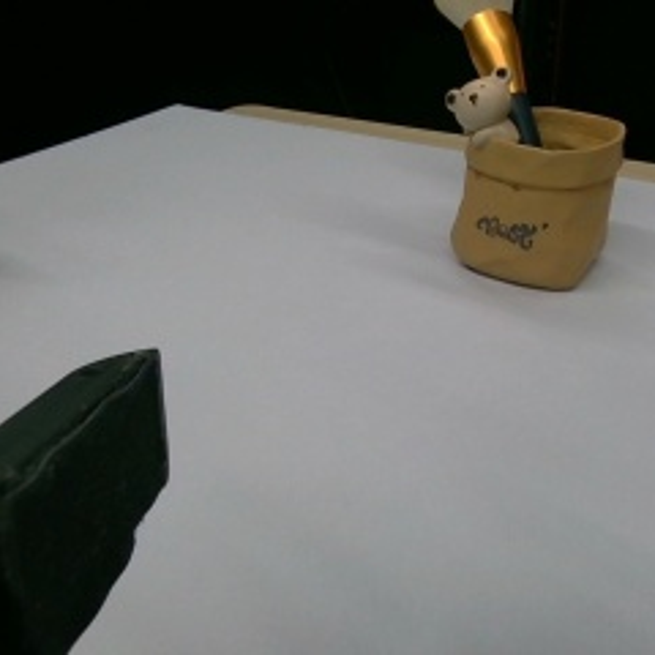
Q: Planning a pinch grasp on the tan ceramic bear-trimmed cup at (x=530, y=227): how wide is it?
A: 72 mm
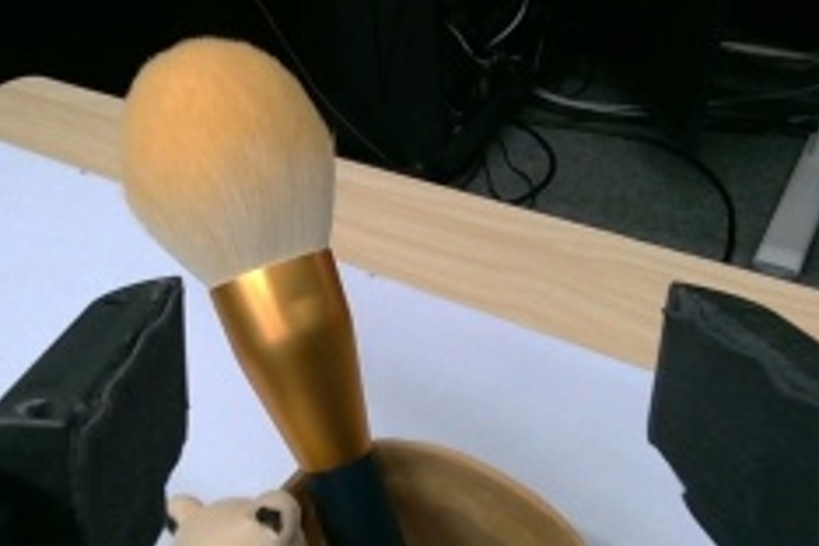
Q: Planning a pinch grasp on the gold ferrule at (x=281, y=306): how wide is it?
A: 22 mm
